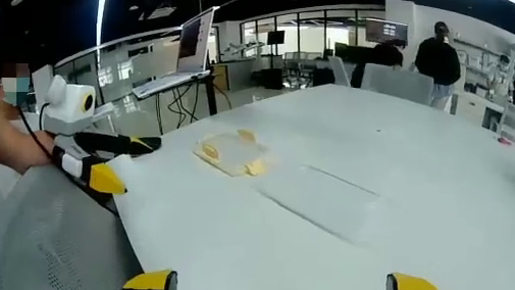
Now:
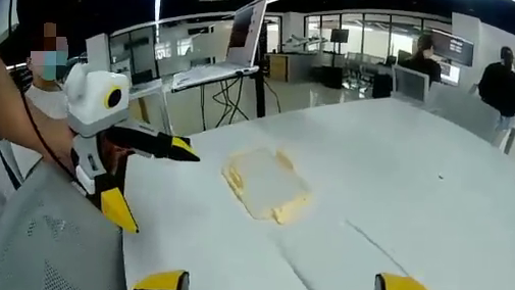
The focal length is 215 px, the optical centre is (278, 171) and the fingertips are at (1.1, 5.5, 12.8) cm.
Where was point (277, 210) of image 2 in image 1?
[250, 166]
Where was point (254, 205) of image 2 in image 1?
[229, 167]
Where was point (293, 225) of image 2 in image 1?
[265, 174]
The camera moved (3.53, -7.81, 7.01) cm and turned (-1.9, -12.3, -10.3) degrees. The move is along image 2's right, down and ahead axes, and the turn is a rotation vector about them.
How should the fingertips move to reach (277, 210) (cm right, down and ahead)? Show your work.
Match in image 1: (250, 166)
Lens distortion: small
Corrected for the turn = (250, 166) rotated by (1.9, 12.3, 10.3) degrees = (298, 158)
Shift in y = 158 - 210 = -52 px
Pixels from centre = 158 - 171 = -13 px
Depth = (focal length * move down - pixels from centre * move ahead) / shift = (215 * (-7.81) - (-13) * 7.01) / (-52) = (-1679.15 - (-91.13)) / (-52) = -1588.02 / (-52) = 30.5 cm
Right of the camera ~ -0.1 cm
Down from the camera ~ 5.7 cm
Offset = (right, down, depth) - fingertips = (-0.1, 5.7, 30.5) - (1.1, 5.5, 12.8) = (-1.2, 0.2, 17.7) cm
If I closed now, would that point be between the fingertips? no
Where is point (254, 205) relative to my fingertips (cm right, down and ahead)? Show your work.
Match in image 1: (229, 167)
Lens distortion: small
Corrected for the turn = (229, 167) rotated by (1.9, 12.3, 10.3) degrees = (278, 156)
Shift in y = 156 - 205 = -49 px
Pixels from centre = 156 - 171 = -15 px
Depth = (focal length * move down - pixels from centre * move ahead) / shift = (215 * (-7.81) - (-15) * 7.01) / (-49) = (-1679.15 - (-105.15)) / (-49) = -1574 / (-49) = 32.1 cm
Right of the camera ~ -3.7 cm
Down from the camera ~ 5.2 cm
Offset = (right, down, depth) - fingertips = (-3.7, 5.2, 32.1) - (1.1, 5.5, 12.8) = (-4.8, -0.3, 19.3) cm
If I closed now, would that point be between the fingertips? no
